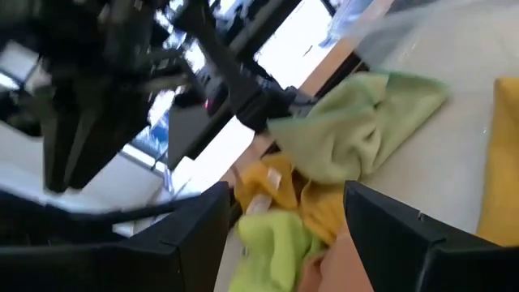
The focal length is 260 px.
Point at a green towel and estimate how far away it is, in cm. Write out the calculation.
Pixel: (337, 143)
Opposite edges: (293, 162), (438, 82)
Size in pixels = √((438 − 293)² + (162 − 82)²) = 166 px
True size ≈ 22.9 cm
Distance = focal length × true size / size in pixels = 260 × 22.9 / 166 = 35.9 cm
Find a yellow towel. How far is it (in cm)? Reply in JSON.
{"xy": [498, 229], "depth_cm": 23.4}
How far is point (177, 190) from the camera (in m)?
3.167
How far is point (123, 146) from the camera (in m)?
0.211
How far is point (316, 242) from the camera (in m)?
0.347
